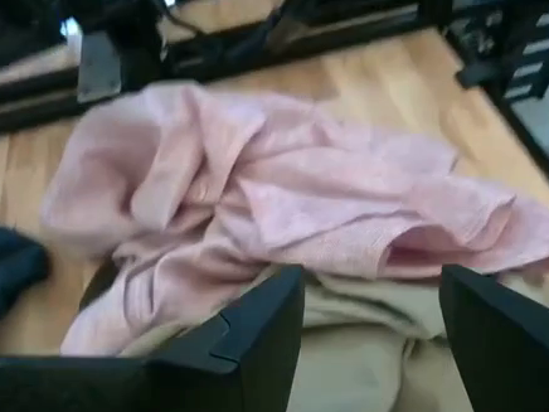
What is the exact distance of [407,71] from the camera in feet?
1.560

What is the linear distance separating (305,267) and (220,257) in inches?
1.95

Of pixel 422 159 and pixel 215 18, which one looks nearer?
pixel 422 159

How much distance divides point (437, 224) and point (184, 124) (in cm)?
20.0

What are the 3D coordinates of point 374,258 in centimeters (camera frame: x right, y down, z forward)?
(4.9, 2.6, 19.2)

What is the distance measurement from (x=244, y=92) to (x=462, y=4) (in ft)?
1.034

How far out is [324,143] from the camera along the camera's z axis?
0.307m

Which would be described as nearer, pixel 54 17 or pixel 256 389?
pixel 256 389

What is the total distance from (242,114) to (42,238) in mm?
257

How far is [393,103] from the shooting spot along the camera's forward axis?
1.479 feet

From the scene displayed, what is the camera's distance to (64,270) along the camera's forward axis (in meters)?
0.404

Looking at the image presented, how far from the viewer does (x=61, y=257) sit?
0.413 m

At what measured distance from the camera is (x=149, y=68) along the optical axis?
0.503 metres

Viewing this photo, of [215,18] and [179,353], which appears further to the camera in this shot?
[215,18]

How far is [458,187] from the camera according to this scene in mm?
234

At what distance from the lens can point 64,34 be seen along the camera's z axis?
0.295m

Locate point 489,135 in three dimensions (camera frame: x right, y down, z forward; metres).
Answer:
(0.228, -0.075, 0.408)
